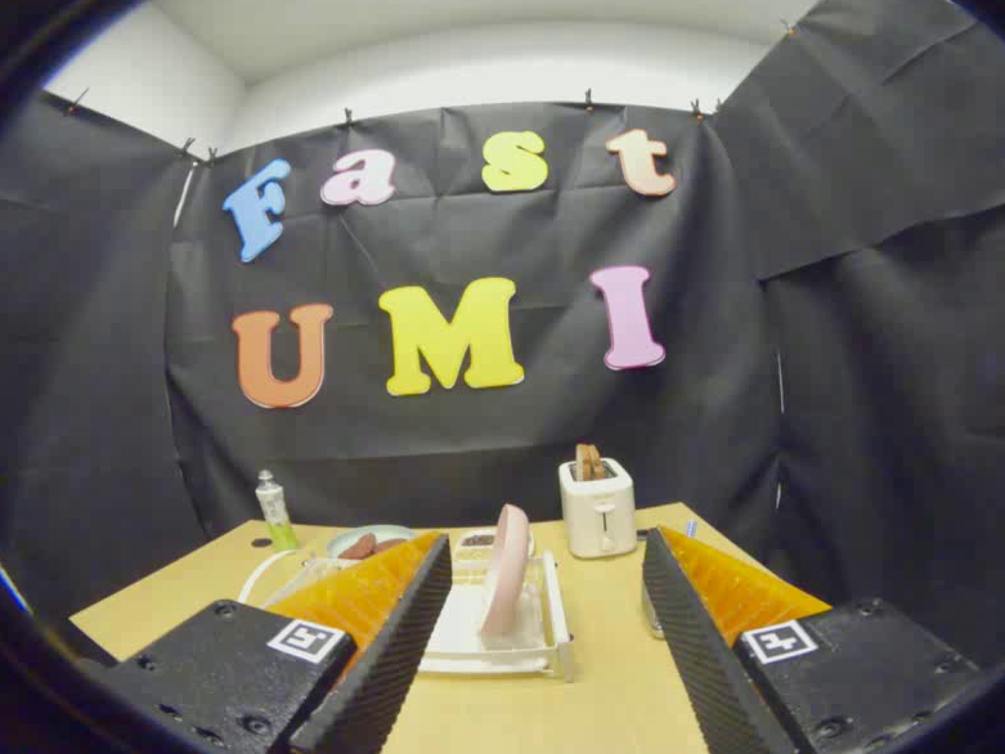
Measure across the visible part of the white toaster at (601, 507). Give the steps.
Physical size ≈ 13.1 cm
Edge pixels: (562, 511), (634, 504)
Apparent size = √((634 - 562)² + (511 - 504)²) = 72 px
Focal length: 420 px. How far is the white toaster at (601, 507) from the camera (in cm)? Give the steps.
Depth = focal length · physical size / apparent size = 420 · 13.1 / 72 = 76.4 cm
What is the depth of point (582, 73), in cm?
113.9
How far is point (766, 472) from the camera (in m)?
1.089
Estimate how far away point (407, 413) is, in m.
1.002
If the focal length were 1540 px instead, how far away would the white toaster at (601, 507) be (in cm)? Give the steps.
Depth = focal length · physical size / apparent size = 1540 · 13.1 / 72 = 280.2 cm
